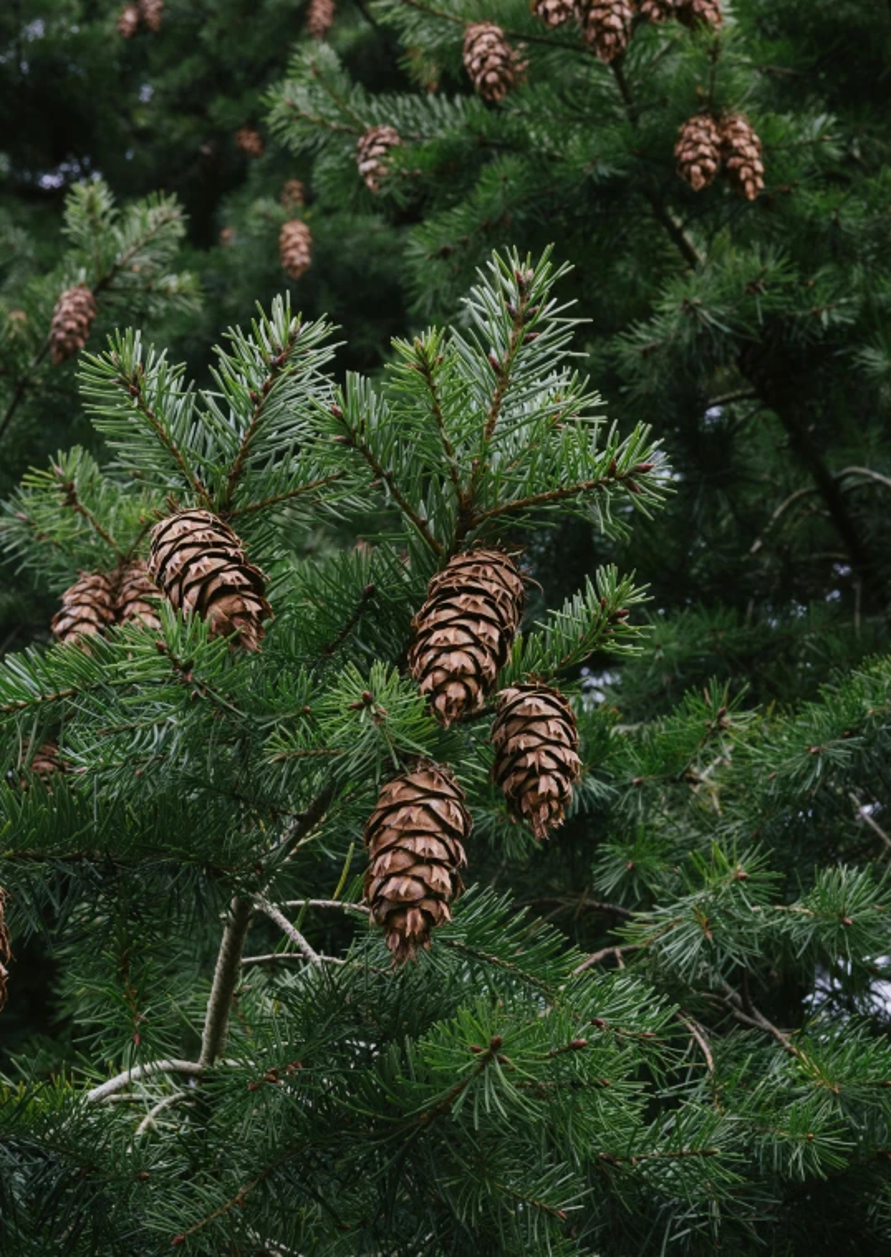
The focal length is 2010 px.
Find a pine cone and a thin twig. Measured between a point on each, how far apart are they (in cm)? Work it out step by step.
Pine cone: at (416, 857), depth ≈ 70.0 cm
Thin twig: at (224, 981), depth ≈ 83.8 cm
Gap in the image plane ≈ 10.6 cm
Depth gap = 83.8 - 70.0 = 13.8 cm
Distance = sqrt(gap in the image plane^2 + depth gap^2) = sqrt(10.6^2 + 13.8^2) = 17.4 cm
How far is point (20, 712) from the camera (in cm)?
77.1
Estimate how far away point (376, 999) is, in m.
0.81
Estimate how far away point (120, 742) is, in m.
0.76
